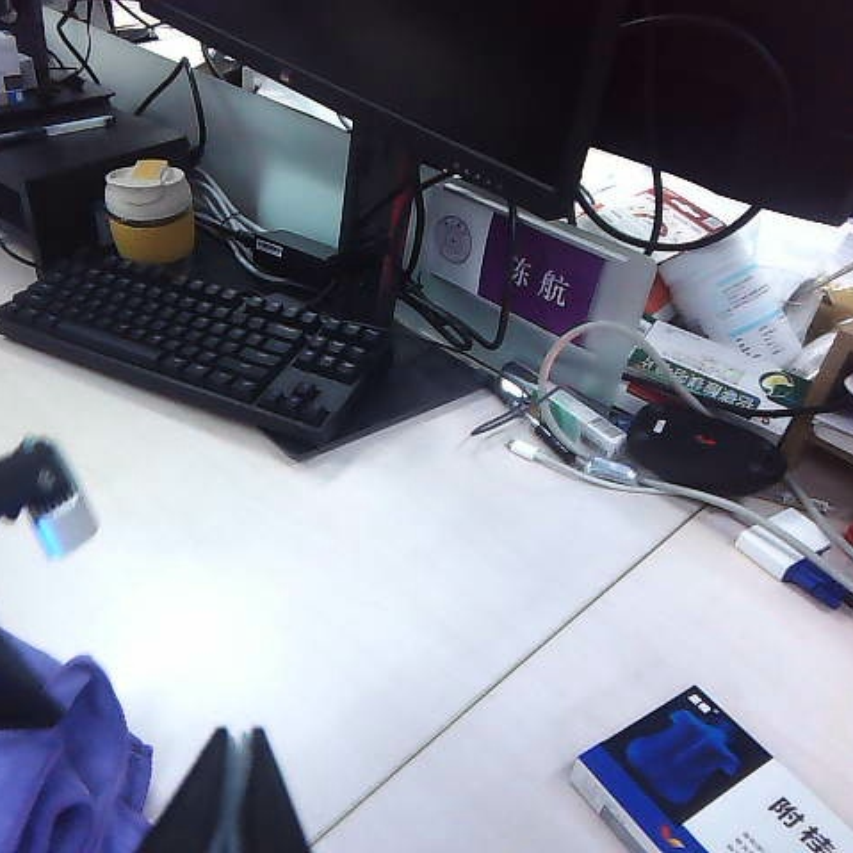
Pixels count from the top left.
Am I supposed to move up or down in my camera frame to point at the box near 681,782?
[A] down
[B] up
[A] down
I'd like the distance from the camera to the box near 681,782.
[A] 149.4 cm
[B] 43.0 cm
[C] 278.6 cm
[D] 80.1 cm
[B] 43.0 cm
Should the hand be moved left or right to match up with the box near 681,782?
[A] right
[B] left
[A] right
